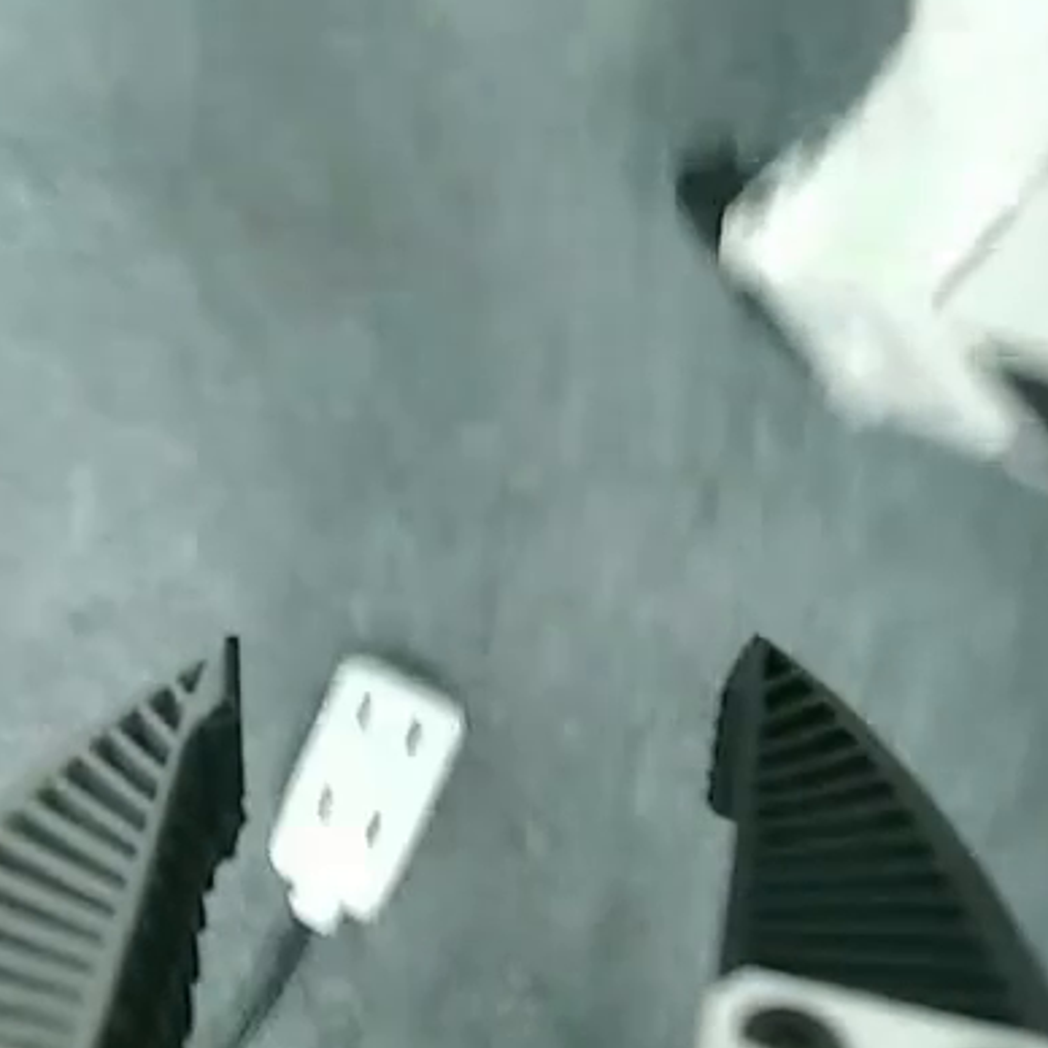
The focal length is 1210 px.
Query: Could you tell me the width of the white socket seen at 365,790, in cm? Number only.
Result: 3.4
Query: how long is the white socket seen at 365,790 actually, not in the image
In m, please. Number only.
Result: 0.066
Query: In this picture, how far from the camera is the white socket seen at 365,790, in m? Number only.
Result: 0.287
